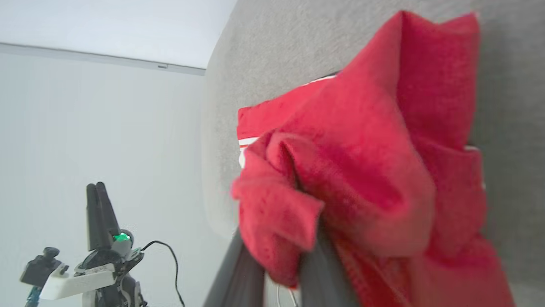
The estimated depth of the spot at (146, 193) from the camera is 98.5 centimetres.
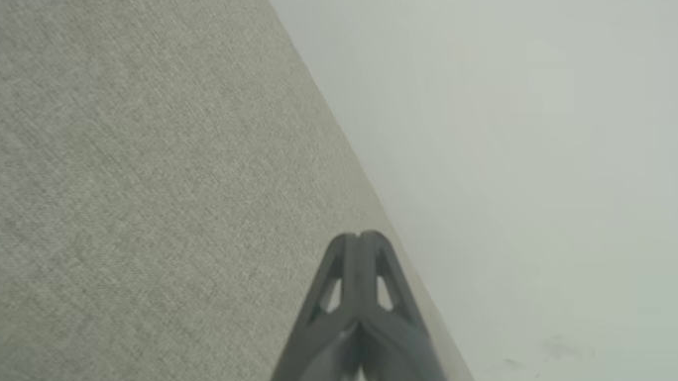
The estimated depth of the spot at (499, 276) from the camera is 79.4 centimetres.
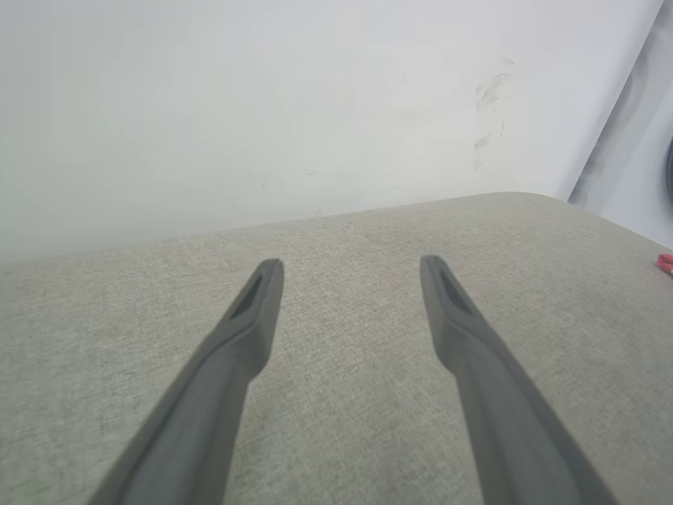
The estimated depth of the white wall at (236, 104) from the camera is 41.5 centimetres.
